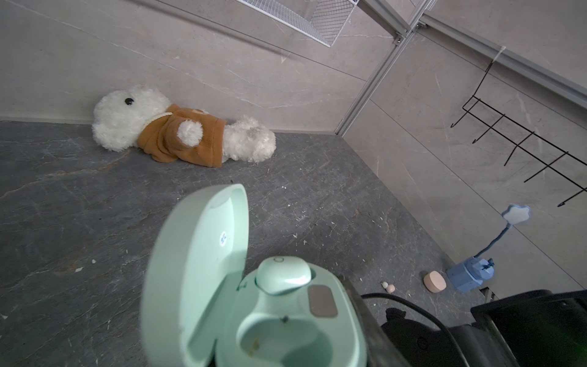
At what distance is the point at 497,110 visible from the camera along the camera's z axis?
1.965ft

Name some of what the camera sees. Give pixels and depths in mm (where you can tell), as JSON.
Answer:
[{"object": "open mint case", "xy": [254, 302], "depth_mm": 70}, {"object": "peach bud", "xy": [390, 287]}]

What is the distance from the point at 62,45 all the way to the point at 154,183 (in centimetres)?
24.3

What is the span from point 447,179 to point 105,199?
90.7 centimetres

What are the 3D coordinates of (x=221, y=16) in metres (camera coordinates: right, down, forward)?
(-0.148, -0.299, 0.419)

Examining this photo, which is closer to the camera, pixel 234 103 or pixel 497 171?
pixel 234 103

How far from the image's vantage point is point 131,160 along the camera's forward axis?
0.380m

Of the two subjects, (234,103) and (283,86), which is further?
(283,86)

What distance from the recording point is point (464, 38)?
0.620 metres

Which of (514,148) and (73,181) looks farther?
(514,148)

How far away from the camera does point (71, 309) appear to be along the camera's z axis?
22.9 centimetres

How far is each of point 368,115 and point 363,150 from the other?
144 millimetres

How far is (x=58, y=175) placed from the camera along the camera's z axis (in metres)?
0.310

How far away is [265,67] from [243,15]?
0.125m

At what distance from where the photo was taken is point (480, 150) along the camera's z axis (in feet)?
2.085

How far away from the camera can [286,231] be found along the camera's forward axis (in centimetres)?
43.5

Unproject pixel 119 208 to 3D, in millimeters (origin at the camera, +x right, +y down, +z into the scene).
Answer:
(-270, 50, 319)

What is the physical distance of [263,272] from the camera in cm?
7.9
